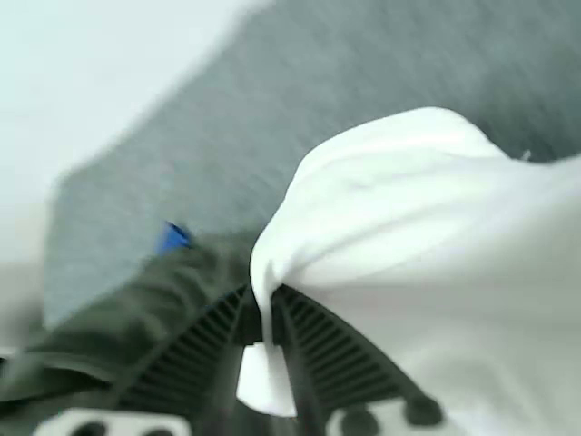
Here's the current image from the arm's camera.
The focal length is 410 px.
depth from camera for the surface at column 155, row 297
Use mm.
252
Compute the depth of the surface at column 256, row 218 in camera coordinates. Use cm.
33.9
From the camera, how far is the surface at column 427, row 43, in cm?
28.8
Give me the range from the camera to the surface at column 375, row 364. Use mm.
90
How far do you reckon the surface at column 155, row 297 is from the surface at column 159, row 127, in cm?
26.4
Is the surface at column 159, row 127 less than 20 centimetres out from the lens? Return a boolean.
false
